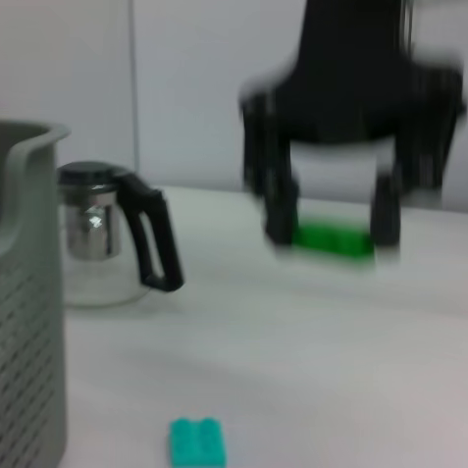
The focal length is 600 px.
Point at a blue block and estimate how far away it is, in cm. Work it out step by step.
Location: (197, 445)
Edge pixels: (170, 443), (223, 443)
Span in pixels = 223 - 170 = 53 px
Real span ~ 3.1 cm
Depth = focal length * real span / span in pixels = 600 * 3.1 / 53 = 35.1 cm
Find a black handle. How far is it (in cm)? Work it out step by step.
Location: (138, 198)
Edge pixels: (134, 173), (167, 291)
Span in pixels = sqrt((167 - 134)**2 + (291 - 173)**2) = 123 px
Real span ~ 10.6 cm
Depth = focal length * real span / span in pixels = 600 * 10.6 / 123 = 51.7 cm
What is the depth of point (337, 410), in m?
0.39
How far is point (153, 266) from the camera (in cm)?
53.2
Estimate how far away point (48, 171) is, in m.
0.28
